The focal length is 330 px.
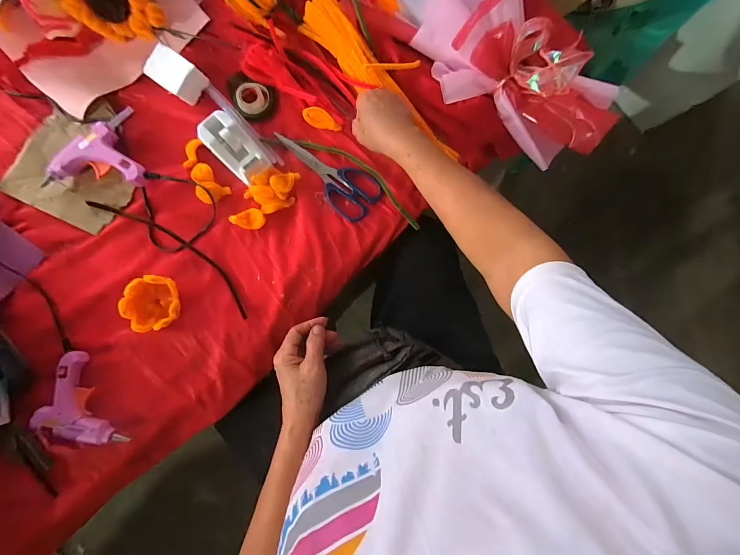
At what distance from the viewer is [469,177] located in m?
0.37

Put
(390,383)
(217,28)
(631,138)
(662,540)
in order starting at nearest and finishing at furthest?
(662,540) → (390,383) → (217,28) → (631,138)

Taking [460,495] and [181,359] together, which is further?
[181,359]

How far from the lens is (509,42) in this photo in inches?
17.78

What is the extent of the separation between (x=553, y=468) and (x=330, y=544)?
16.8cm

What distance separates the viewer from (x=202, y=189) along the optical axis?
470mm

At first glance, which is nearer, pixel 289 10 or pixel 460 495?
pixel 460 495

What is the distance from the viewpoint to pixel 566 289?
28.0 cm

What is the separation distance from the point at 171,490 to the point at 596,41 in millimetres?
1571

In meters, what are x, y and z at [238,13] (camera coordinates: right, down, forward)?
(-0.194, -0.389, 0.480)

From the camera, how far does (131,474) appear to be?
47.8cm

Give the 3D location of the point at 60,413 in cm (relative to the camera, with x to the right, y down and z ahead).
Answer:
(-39.8, 17.5, 42.0)

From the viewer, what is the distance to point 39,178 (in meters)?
0.45

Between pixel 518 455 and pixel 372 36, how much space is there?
1.869ft

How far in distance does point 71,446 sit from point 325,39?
0.67 metres

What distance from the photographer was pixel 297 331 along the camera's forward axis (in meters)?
0.41

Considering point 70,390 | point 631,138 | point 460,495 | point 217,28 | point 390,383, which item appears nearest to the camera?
point 460,495

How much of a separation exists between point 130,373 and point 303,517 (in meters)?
0.34

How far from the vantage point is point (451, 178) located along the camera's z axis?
374 mm

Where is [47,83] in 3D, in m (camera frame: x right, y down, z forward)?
(-0.456, -0.275, 0.462)

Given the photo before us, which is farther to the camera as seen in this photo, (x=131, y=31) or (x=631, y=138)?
(x=631, y=138)

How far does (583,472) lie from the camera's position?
18.9cm

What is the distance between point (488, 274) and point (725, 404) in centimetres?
21.1
